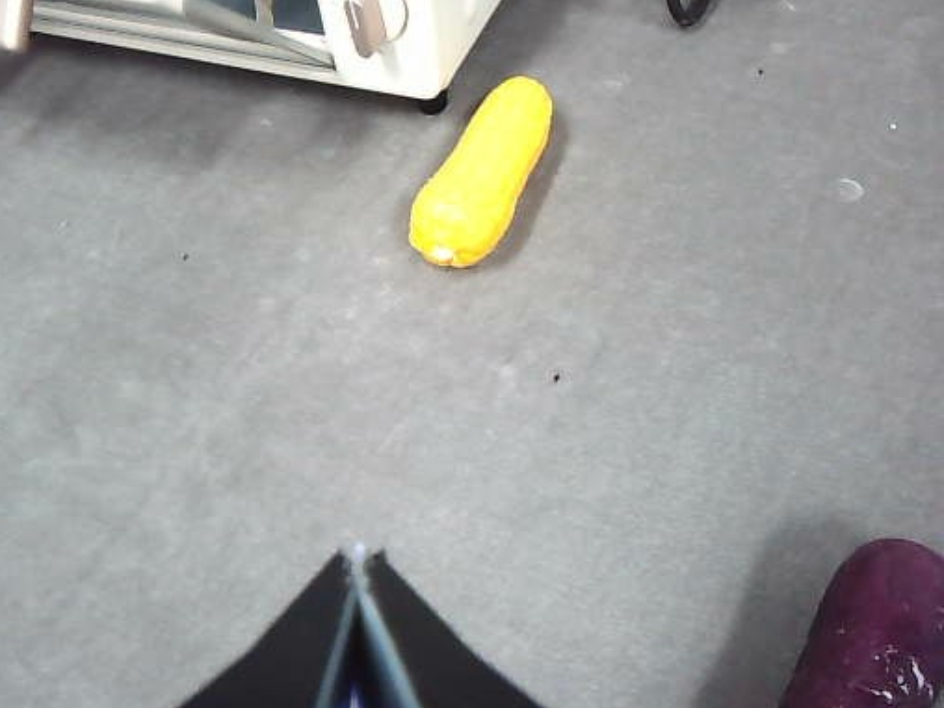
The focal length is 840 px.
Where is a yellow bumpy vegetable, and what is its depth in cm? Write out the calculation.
Position in the image: (463, 212)
Edge pixels: (453, 150), (518, 196)
Apparent span = sqrt((518 - 453)^2 + (196 - 150)^2) = 80 px
True span ≈ 4.0 cm
Distance = focal length * true span / apparent span = 840 * 4.0 / 80 = 42.0 cm
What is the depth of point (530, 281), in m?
0.413
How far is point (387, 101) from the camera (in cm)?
50.2
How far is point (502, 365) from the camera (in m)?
0.388
